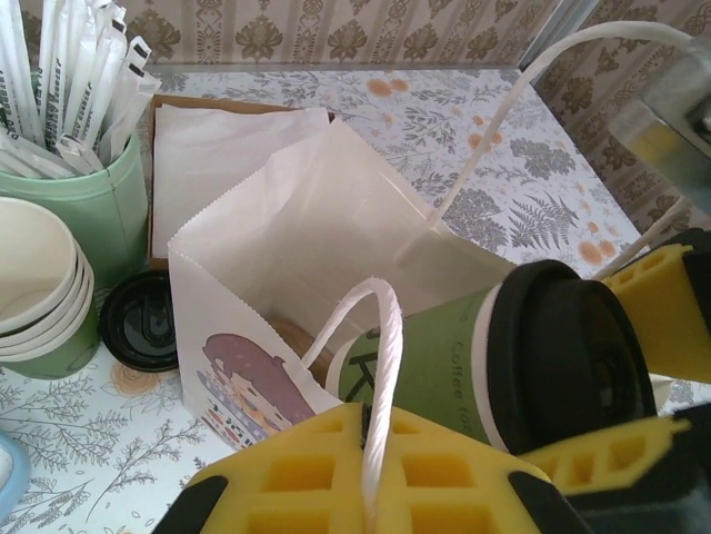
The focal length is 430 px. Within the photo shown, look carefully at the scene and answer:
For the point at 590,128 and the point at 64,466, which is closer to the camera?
the point at 64,466

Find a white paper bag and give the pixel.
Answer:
(290, 246)

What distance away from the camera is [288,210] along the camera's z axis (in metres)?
0.246

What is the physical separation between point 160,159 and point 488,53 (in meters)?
0.671

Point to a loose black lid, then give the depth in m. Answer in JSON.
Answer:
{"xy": [139, 323], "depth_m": 0.386}

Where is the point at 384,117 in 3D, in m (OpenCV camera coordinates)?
(0.039, -0.227, 0.652)

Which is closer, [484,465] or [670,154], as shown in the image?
[484,465]

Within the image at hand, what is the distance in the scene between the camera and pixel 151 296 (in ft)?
1.294

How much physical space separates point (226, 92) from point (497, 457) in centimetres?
60.9

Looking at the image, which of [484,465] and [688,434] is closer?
[484,465]

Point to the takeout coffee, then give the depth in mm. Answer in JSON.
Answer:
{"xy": [444, 356], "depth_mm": 147}

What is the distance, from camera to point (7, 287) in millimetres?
318

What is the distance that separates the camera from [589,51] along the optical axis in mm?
789

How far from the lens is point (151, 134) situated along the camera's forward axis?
1.492 feet

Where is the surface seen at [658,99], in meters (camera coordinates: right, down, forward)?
(0.063, -0.035, 0.090)

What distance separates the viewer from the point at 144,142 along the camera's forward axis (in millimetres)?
497

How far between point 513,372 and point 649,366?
0.091 m

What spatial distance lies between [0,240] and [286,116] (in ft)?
1.051

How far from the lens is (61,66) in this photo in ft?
0.980

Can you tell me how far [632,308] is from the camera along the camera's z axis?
17.3cm
